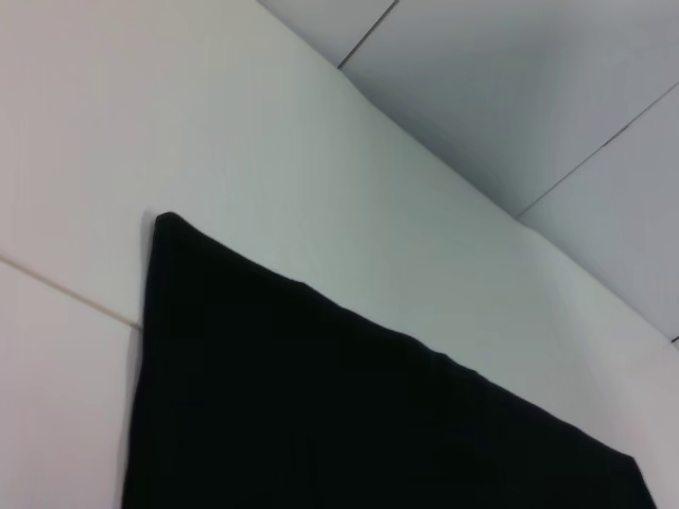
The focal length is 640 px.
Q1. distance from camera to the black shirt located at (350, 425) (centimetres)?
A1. It's about 36.8 cm away.

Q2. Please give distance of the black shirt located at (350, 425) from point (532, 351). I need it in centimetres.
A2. I get 32.8 cm.

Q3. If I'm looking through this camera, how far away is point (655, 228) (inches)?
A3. Roughly 37.7 in from the viewpoint.

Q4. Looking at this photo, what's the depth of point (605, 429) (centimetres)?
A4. Somewhere near 63.0 cm.

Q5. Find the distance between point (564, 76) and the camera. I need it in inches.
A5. 32.1 in or so.

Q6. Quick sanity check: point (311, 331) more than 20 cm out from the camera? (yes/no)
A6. Yes

